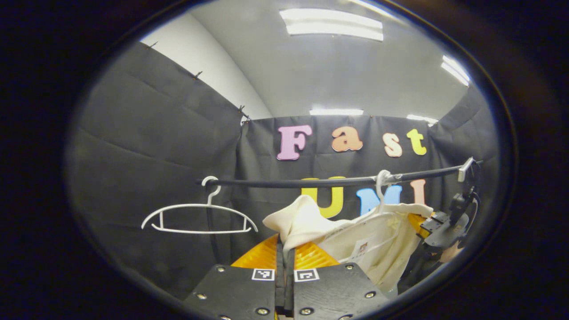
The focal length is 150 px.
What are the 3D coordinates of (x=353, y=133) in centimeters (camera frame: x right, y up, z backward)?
(60.4, 29.6, -111.6)

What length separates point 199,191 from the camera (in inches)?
32.10

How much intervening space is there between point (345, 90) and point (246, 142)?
5.916 feet

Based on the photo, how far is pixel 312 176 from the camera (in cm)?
106.9

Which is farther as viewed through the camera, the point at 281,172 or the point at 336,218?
the point at 281,172

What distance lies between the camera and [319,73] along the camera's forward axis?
1602 mm

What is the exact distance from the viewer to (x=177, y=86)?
64.1 centimetres

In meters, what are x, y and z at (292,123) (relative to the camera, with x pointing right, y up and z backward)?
(0.080, 0.424, -1.277)

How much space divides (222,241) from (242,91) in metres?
1.97

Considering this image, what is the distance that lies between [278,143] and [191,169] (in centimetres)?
74.8

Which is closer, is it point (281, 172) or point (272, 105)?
point (281, 172)

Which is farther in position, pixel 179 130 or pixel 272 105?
pixel 272 105

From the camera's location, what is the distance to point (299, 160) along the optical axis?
1.14 m

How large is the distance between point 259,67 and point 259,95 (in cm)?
61.9

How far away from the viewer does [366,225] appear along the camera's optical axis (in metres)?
0.16

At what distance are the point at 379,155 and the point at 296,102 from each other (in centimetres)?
177.4

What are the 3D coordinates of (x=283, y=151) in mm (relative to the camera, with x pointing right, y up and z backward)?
(-7, 115, -1195)

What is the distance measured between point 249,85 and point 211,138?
1.40 meters

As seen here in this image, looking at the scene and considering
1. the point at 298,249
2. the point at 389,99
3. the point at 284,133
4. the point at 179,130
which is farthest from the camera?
the point at 389,99

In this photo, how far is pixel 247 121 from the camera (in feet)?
4.50

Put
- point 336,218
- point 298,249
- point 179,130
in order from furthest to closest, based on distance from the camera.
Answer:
1. point 336,218
2. point 179,130
3. point 298,249

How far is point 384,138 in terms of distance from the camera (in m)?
1.04

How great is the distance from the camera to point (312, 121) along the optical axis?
124.4 cm
